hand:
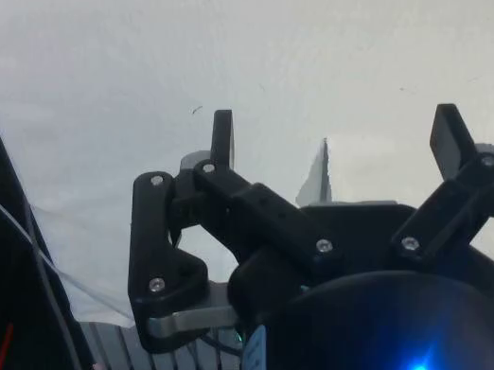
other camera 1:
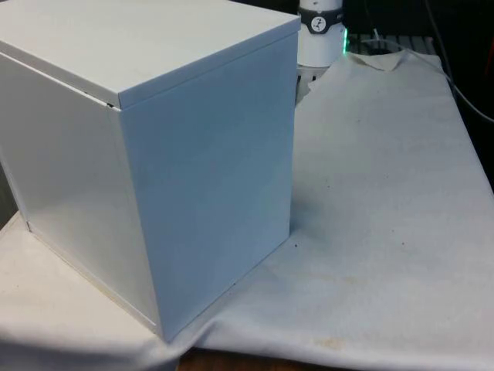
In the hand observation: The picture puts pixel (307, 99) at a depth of 25.2 inches.
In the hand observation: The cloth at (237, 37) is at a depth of 23.2 inches.
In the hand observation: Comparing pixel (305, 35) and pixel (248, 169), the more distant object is pixel (248, 169).
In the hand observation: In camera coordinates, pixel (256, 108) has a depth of 25.6 inches.
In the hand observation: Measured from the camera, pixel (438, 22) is 22.7 inches away.
